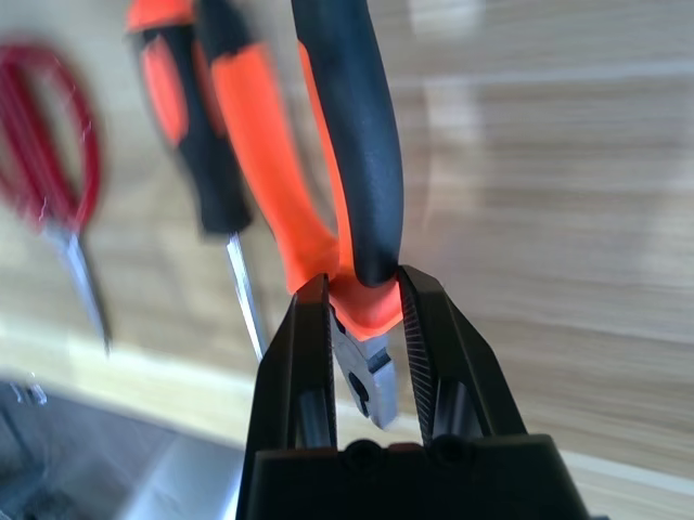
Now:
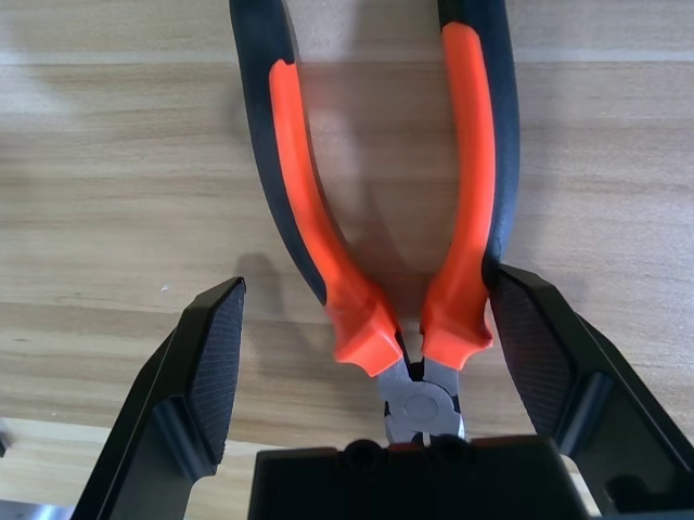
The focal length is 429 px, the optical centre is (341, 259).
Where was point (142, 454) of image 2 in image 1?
on the gripper
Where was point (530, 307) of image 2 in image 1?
on the gripper
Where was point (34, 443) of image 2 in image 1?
hidden
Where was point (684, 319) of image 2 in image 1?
out of view
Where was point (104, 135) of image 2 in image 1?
hidden
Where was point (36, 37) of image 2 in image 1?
hidden
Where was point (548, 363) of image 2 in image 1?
on the gripper
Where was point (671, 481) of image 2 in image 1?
on the gripper
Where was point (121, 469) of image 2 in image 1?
on the gripper
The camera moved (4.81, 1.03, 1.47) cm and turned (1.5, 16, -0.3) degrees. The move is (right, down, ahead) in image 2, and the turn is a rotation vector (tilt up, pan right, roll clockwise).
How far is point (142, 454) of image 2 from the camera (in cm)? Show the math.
Same point in image 1: it moves with the camera, so can't triangulate
Depth: about 7.0 cm
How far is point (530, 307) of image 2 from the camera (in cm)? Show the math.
Same point in image 1: it moves with the camera, so can't triangulate
Depth: about 9.5 cm
